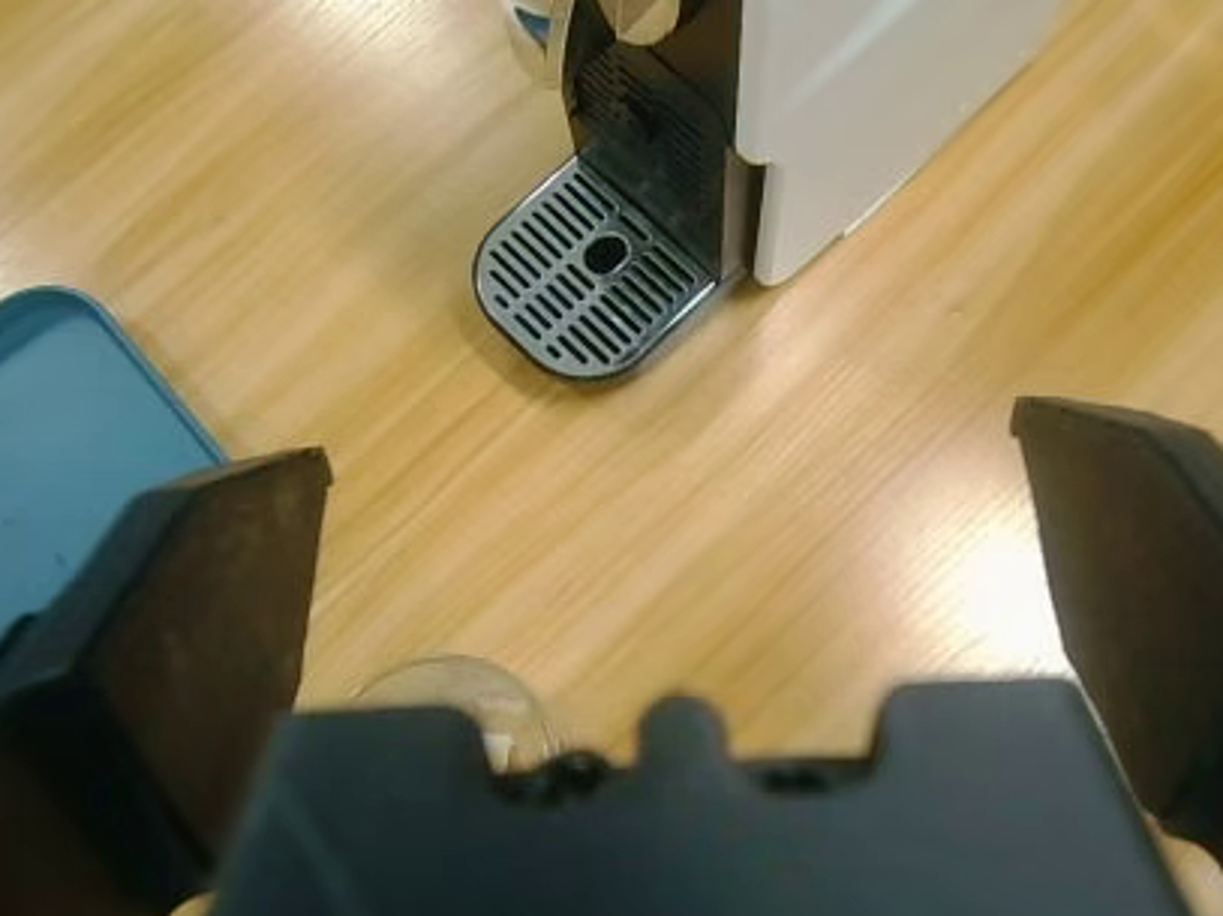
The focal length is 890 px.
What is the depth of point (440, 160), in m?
0.397
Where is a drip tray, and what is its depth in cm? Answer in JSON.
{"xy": [575, 274], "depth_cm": 35.8}
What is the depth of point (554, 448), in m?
0.368
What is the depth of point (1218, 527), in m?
0.081
